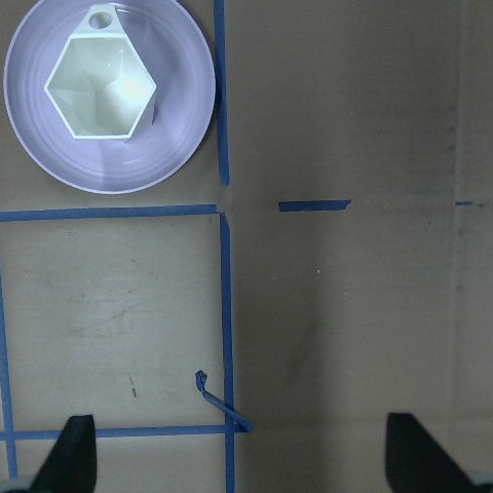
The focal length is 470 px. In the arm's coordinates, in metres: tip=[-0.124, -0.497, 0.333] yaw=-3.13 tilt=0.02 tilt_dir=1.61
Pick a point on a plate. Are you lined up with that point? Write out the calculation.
Plate: at (167, 40)
Spot straight below the gripper: (218, 263)
Error right in the image ≈ -0.046 m
Error up in the image ≈ 0.221 m
Image right, in the arm's axes = (cos(yaw), sin(yaw)) = (cos(-3.13), sin(-3.13)) = (-1.000, -0.012)
Image up, in the arm's axes = (-sin(yaw), cos(yaw)) = (0.012, -1.000)
Move = error right × image right + error up × image up = -0.046 × (-1.000, -0.012) + 0.221 × (0.012, -1.000) = (0.049, -0.220) m
Target = tip + move = (-0.124, -0.497) + (0.049, -0.220) = (-0.075, -0.717) m
Distance to move = √(0.049² + (-0.220)²) = 0.225 m
Lined up (within 0.02 m)? 0.225 ≥ 0.02, so no
